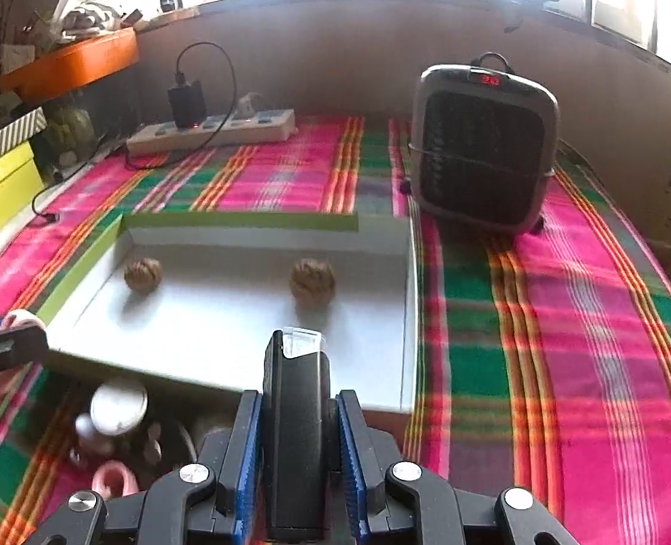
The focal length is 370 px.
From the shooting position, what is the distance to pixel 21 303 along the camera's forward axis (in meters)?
0.255

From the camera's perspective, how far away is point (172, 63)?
1.852 feet

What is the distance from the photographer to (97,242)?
25.3cm

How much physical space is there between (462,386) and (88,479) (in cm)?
21.7

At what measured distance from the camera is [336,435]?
0.101m

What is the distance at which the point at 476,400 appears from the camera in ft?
0.615

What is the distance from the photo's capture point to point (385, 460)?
84 millimetres

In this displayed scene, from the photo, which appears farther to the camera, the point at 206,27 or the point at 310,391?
the point at 206,27

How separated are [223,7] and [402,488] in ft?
2.297

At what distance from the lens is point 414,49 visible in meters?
0.492

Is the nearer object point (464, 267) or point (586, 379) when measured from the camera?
point (586, 379)

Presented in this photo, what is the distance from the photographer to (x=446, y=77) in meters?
0.246

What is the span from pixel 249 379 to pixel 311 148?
335 millimetres

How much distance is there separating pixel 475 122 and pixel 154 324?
274mm

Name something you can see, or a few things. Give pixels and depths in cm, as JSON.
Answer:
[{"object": "table", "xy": [600, 386], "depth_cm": 18.6}]

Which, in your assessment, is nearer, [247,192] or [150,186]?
[247,192]

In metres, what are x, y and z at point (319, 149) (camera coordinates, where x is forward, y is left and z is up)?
(0.449, 0.018, 0.154)

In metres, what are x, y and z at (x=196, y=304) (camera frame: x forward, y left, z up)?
(0.245, 0.096, -0.021)
